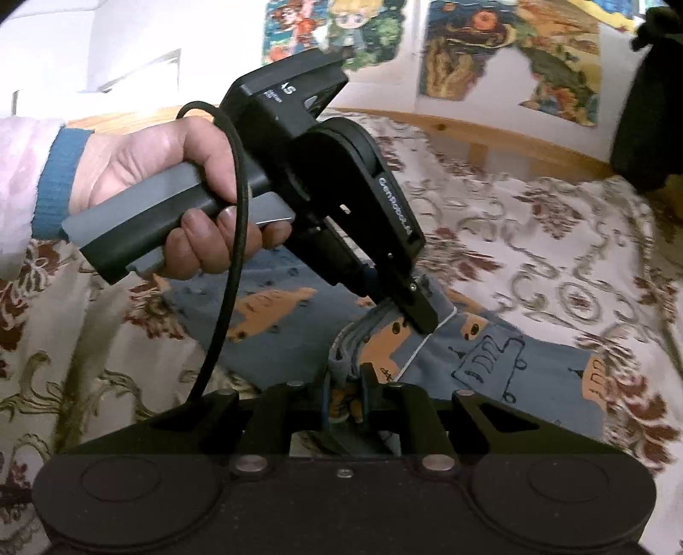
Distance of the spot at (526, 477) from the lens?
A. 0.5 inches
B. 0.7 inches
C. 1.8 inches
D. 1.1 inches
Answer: C. 1.8 inches
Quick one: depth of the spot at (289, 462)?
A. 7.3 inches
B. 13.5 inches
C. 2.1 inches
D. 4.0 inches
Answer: C. 2.1 inches
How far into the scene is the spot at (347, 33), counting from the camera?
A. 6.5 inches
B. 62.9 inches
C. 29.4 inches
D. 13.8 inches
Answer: C. 29.4 inches
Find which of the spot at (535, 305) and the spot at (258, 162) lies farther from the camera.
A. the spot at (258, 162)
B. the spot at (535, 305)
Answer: B. the spot at (535, 305)
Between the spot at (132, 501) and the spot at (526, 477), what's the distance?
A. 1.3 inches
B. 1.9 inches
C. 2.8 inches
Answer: C. 2.8 inches
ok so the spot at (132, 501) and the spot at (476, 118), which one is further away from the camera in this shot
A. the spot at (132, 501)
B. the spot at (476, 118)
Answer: B. the spot at (476, 118)
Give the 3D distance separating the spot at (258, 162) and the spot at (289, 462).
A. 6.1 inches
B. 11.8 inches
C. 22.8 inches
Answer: A. 6.1 inches
